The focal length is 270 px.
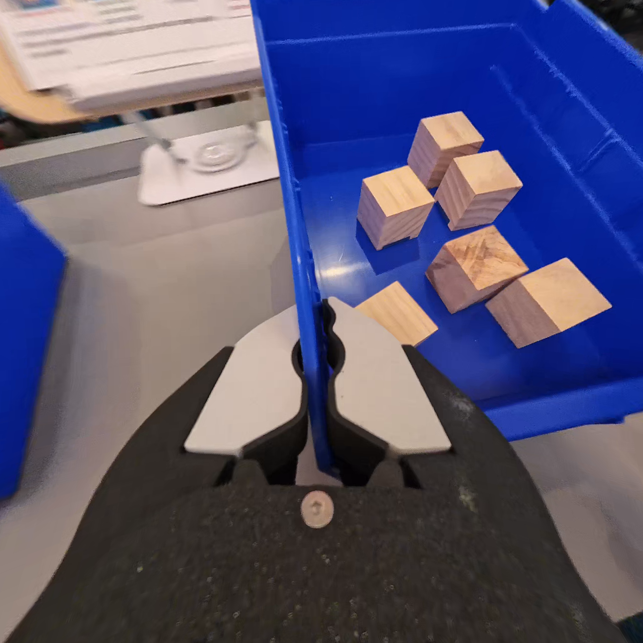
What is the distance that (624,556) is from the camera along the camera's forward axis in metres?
0.163

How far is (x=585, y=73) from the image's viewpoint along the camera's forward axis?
17.5 cm

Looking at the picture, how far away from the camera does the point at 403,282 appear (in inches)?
8.26

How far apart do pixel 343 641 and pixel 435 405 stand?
0.051m

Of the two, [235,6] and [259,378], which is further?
[235,6]

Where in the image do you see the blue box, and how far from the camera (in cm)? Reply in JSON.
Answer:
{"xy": [400, 80], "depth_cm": 23.1}

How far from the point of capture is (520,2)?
201 mm

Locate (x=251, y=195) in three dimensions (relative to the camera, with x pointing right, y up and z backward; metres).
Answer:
(-0.096, 0.171, -0.368)

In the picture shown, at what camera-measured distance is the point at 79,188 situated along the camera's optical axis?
401mm

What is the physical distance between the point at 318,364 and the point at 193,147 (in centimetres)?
48.1

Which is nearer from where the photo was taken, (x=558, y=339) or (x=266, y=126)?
(x=558, y=339)

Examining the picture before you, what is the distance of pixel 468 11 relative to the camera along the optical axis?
0.659 ft

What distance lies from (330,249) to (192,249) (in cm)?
19.3

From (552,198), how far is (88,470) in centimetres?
40.6

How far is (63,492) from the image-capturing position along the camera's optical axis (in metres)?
0.199

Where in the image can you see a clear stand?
(208, 163)

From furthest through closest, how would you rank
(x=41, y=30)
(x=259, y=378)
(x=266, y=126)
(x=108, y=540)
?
(x=266, y=126), (x=41, y=30), (x=259, y=378), (x=108, y=540)

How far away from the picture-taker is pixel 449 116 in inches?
8.78

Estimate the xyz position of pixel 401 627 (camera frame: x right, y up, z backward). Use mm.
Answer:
(11, -42, -37)
